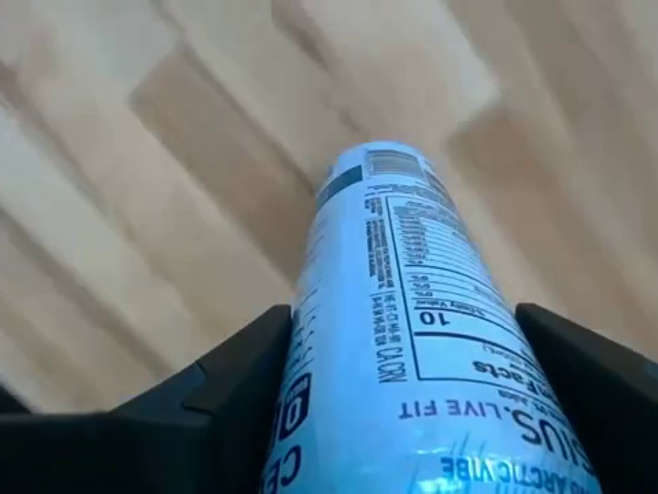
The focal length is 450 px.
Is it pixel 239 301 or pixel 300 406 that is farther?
pixel 239 301

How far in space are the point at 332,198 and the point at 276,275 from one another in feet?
0.324

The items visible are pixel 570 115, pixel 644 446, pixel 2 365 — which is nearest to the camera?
pixel 644 446

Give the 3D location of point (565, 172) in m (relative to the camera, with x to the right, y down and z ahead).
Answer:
(0.105, -0.033, 0.188)

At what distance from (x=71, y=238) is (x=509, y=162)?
8.56 inches

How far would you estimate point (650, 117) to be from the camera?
174mm

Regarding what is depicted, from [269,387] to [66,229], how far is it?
7.67 inches

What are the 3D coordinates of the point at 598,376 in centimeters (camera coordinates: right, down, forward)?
(4.4, 2.1, 6.9)

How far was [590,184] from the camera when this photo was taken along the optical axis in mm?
188

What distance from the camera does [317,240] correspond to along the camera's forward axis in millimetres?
122

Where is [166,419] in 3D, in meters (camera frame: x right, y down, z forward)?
(-0.020, 0.022, 0.058)

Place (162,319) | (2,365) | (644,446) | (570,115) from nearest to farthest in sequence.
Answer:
(644,446) → (570,115) → (162,319) → (2,365)

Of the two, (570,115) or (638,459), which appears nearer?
(638,459)

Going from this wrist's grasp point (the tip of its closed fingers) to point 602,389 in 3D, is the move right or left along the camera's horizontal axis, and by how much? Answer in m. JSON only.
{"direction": "right", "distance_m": 0.025}

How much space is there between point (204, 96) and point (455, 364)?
0.567 ft

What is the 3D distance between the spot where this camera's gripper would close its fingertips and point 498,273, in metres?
0.120

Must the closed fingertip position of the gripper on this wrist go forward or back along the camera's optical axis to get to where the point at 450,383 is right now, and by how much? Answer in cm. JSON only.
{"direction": "back", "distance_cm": 4.2}

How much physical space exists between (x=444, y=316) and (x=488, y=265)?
0.142 metres

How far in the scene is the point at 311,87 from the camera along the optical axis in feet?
0.628

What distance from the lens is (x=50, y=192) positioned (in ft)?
0.748

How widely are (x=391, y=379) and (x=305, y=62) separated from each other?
6.18 inches

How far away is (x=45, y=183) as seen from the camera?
22.6 centimetres

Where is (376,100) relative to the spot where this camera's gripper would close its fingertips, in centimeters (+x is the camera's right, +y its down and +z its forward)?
(0.1, -8.2, 8.2)

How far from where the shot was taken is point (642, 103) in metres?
0.173

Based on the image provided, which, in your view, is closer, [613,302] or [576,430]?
[576,430]

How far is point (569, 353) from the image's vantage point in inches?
3.04

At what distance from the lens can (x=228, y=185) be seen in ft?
0.700
